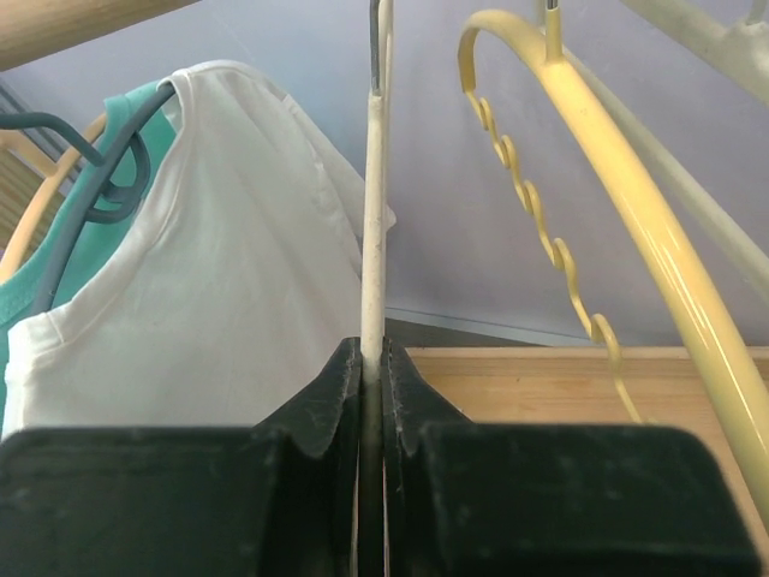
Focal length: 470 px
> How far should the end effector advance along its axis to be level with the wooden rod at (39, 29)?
Approx. 9.7 cm.
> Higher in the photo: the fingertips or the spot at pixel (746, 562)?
The fingertips.
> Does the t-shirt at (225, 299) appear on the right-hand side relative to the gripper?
No.
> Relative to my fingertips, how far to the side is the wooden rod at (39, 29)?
Left: 11.9 cm.
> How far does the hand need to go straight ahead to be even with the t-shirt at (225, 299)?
Approx. 11.3 cm.
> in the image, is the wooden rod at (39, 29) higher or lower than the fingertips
Higher.
